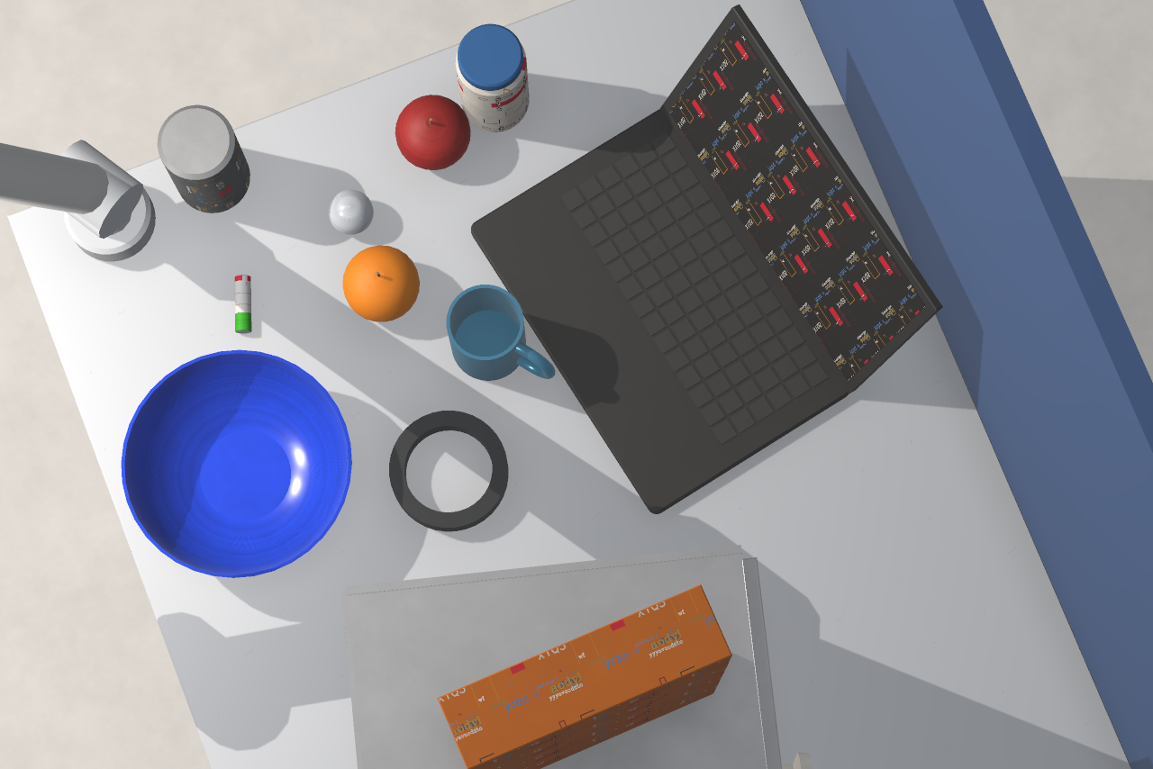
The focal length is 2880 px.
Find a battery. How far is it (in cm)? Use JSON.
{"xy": [242, 303], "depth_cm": 253.1}
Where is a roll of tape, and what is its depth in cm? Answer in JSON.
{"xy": [433, 427], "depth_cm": 249.9}
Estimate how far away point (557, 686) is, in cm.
184.8
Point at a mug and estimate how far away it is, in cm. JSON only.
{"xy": [491, 335], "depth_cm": 253.5}
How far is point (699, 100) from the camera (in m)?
2.506
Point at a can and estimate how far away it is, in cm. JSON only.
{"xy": [204, 158], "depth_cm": 244.5}
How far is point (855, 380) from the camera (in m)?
2.498
